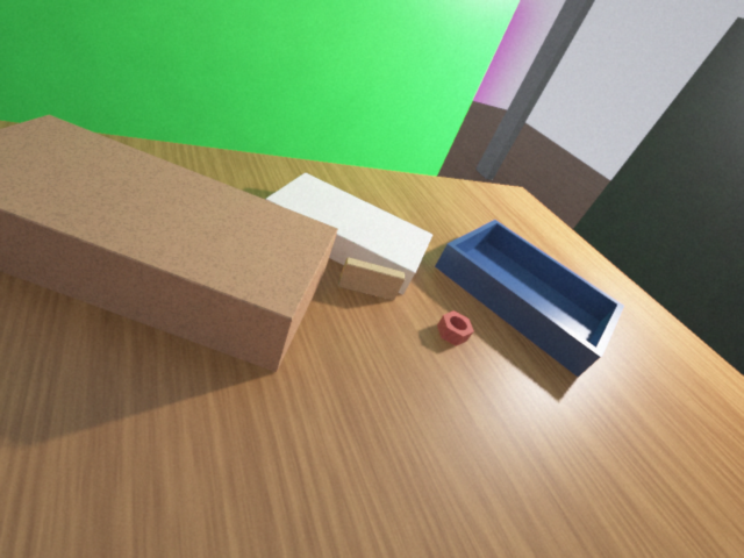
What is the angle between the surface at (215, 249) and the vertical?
90°

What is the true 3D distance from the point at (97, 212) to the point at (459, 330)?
273mm

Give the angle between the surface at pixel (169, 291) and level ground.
90°

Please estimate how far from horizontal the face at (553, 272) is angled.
90°

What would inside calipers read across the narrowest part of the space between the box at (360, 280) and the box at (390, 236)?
4mm

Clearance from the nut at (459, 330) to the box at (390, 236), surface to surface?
42mm

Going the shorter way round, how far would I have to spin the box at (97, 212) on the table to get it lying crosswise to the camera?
11°

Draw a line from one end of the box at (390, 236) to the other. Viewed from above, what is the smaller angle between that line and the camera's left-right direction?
20°

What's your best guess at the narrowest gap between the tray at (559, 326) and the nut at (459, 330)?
55mm

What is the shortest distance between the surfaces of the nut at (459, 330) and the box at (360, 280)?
44mm

